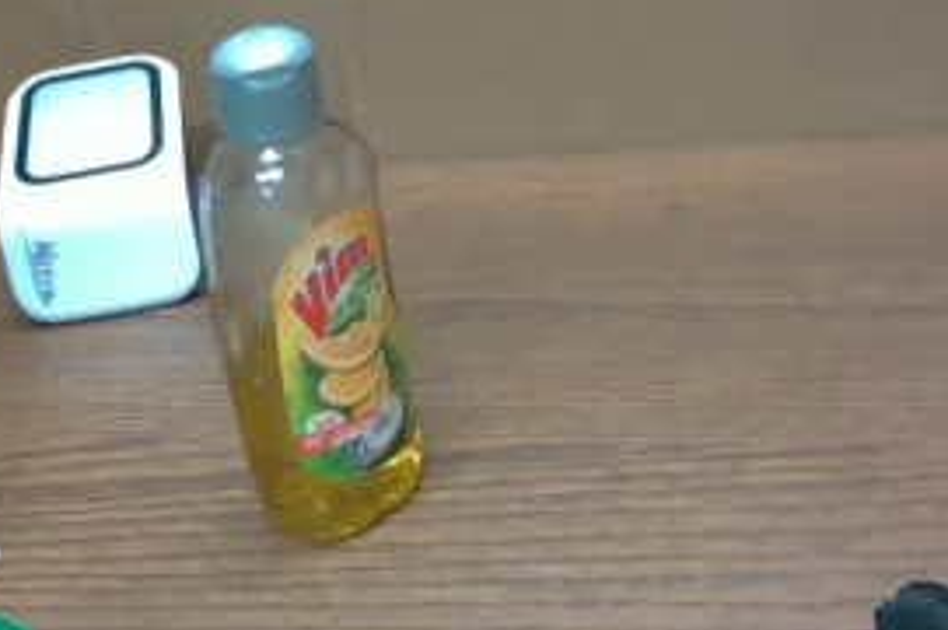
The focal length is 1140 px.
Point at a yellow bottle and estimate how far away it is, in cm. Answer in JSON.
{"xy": [288, 190], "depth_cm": 33.0}
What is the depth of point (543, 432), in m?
0.405
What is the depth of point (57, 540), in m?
0.394
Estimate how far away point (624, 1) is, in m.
0.575
